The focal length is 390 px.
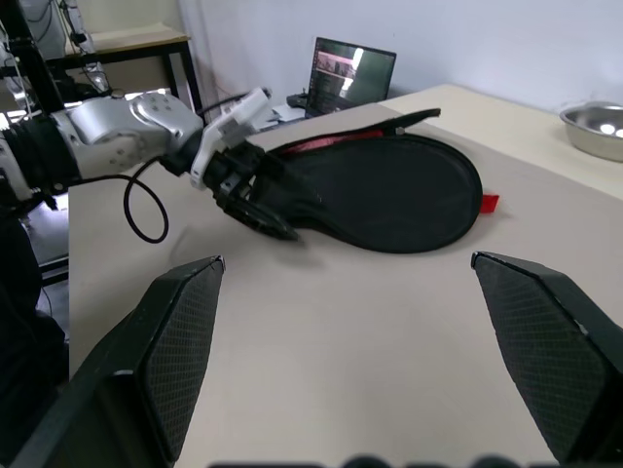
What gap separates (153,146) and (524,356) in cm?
34.8

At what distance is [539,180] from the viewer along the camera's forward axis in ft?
1.576

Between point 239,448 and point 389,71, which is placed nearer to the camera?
point 239,448

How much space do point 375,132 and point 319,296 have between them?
303 millimetres

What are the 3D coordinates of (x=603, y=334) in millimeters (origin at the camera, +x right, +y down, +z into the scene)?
(50, 17, 64)

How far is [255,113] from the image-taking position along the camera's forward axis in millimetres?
350

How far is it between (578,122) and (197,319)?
0.717 metres

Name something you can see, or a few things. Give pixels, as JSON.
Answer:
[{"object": "case", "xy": [389, 195]}]

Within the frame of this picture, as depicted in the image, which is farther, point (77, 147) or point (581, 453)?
point (77, 147)

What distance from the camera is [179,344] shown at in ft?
0.238

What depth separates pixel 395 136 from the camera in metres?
0.540

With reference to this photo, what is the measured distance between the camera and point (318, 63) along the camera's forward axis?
42.43 inches

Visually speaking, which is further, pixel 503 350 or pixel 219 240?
pixel 219 240

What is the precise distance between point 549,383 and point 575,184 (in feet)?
1.643

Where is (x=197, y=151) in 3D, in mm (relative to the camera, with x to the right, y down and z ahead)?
(-104, -78, 366)

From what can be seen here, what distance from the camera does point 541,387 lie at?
0.246 feet

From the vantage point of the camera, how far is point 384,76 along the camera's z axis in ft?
2.978

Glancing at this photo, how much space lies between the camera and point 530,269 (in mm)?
82
